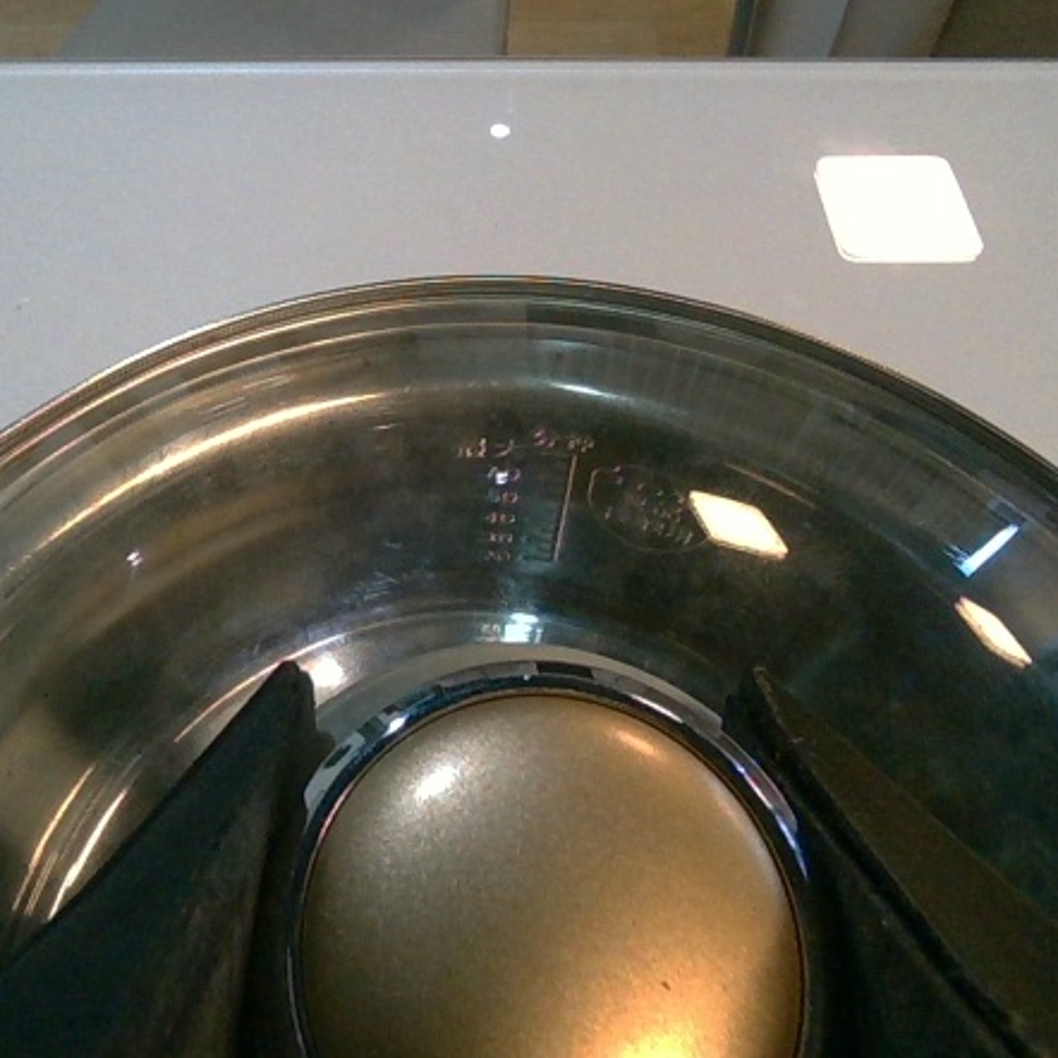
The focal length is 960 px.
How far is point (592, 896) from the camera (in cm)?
7.8
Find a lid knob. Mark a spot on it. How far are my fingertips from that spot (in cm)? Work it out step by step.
Where the fingertips would meet: pixel (512, 698), depth ≈ 10.2 cm
Lid knob: pixel (554, 891), depth ≈ 7.8 cm
Forward = object depth − fingertip depth = 7.8 − 10.2 = -2.4 cm
Right of the fingertips ≈ 0.1 cm
Down from the fingertips ≈ 1.1 cm
Total distance = √(forward² + right² + down²) = √((-2.4)² + 0.1² + 1.1²) = 2.6 cm
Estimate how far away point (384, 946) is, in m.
0.077
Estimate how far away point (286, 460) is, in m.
0.191
